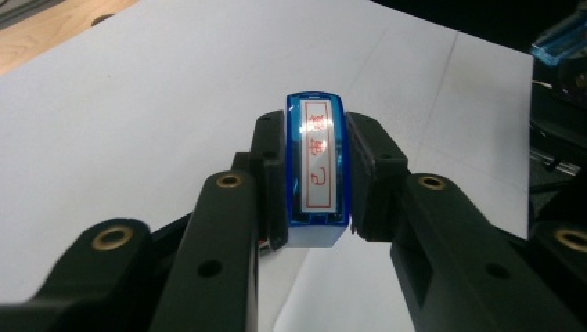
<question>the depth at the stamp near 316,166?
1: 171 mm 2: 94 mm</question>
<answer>2</answer>
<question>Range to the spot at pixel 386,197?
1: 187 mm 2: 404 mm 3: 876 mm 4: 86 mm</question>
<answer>4</answer>
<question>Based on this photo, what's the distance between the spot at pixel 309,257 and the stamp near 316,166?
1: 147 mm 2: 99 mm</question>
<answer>1</answer>
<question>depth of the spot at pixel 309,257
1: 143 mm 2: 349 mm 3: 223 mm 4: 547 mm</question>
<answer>3</answer>
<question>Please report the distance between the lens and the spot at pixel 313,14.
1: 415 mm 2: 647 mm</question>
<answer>1</answer>
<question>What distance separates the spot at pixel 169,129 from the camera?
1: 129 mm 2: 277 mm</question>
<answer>2</answer>
